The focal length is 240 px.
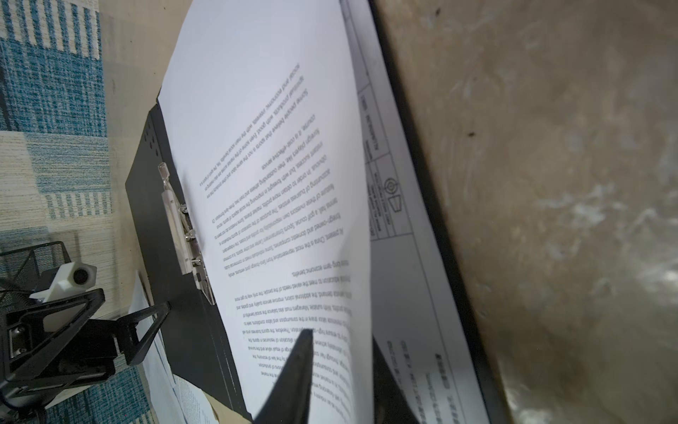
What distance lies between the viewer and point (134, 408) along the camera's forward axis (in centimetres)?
69.4

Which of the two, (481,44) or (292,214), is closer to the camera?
(481,44)

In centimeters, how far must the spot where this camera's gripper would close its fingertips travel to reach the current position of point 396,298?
3.3

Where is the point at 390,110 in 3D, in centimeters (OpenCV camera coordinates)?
(2.2, -3.6, 9.3)

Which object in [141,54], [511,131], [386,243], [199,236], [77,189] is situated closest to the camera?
[511,131]

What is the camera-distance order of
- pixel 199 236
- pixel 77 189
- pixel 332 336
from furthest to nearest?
pixel 77 189 > pixel 199 236 > pixel 332 336

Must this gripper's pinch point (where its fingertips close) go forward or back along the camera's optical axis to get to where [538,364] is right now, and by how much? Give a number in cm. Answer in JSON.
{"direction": "back", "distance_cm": 1.9}

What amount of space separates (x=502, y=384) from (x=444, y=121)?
0.288 feet

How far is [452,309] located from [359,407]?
0.272ft

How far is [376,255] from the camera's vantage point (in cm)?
10.8

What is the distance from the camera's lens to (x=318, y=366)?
5.76 inches

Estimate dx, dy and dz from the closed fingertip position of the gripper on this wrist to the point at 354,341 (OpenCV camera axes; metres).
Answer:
(0.011, 0.014, 0.031)

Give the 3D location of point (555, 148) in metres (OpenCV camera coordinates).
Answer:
(0.061, -0.016, 0.066)

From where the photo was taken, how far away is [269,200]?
0.150m

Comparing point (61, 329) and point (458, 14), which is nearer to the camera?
point (458, 14)

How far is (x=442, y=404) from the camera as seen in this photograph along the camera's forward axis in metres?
0.098

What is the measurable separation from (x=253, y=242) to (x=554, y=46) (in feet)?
0.560

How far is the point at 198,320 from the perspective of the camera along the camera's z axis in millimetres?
277

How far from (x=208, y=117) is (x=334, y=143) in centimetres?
12.8

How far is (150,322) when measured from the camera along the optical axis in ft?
1.133

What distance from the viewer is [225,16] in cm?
14.8

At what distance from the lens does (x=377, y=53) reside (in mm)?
93

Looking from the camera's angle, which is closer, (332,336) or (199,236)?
(332,336)

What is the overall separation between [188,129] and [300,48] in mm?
151

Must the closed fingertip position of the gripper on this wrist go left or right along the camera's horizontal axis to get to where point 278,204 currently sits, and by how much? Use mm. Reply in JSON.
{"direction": "left", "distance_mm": 34}

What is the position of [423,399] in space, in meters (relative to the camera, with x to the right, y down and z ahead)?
(0.038, 0.077, 0.103)

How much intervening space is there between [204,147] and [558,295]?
0.743ft
